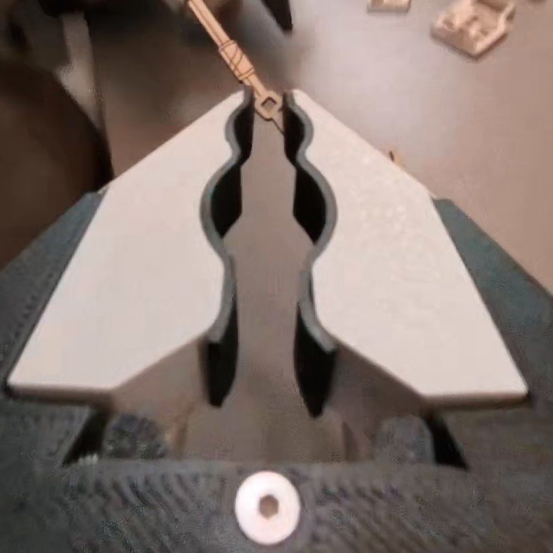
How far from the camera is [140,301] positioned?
0.255 ft

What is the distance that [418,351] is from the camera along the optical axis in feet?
0.240

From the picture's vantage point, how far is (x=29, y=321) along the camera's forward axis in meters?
0.075

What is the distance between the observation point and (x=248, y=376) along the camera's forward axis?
0.633ft

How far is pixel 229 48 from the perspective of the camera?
14.9 cm

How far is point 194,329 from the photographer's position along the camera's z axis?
75 millimetres

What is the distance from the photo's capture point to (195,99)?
0.244m

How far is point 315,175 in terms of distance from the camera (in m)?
0.099
